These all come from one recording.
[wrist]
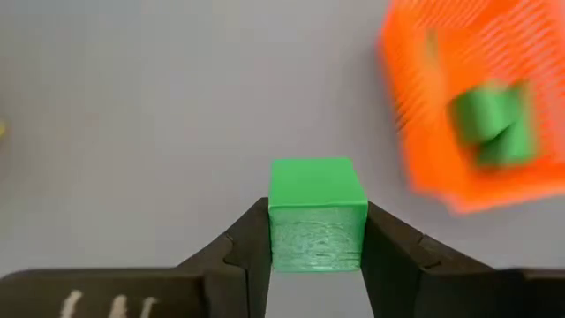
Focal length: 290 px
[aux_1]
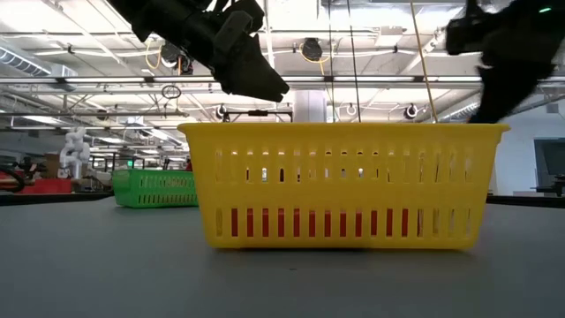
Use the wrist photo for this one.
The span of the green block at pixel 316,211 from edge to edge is 0.029 meters.
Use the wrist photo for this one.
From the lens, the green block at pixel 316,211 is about 0.083 meters away.
